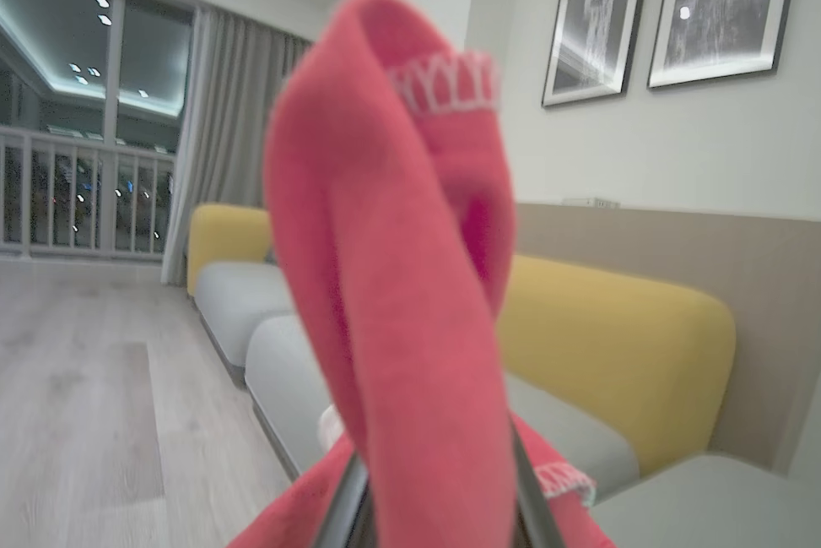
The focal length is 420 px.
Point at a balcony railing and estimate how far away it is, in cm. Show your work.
Position in the image: (8, 188)
Endpoints: (29, 255), (36, 131)
Span in pixels = sqrt((36 - 29)^2 + (255 - 131)^2) = 124 px
Real span: about 95.0 cm
Distance from the camera = focal length * real span / span in pixels = 420 * 95.0 / 124 = 321.8 cm
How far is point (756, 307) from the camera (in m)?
1.06
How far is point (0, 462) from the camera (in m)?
1.04
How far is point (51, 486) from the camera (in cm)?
99.1
